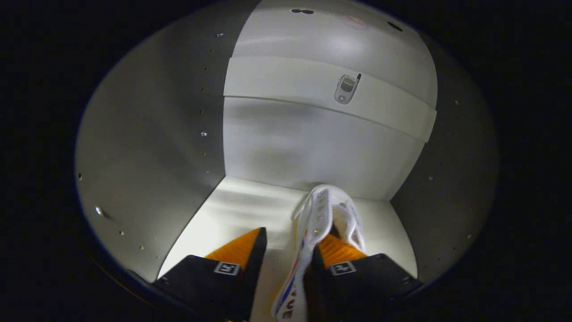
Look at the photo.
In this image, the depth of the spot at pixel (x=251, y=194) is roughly 0.22 m.
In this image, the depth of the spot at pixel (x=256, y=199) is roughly 0.22 m.
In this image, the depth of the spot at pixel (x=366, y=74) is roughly 0.13 m.
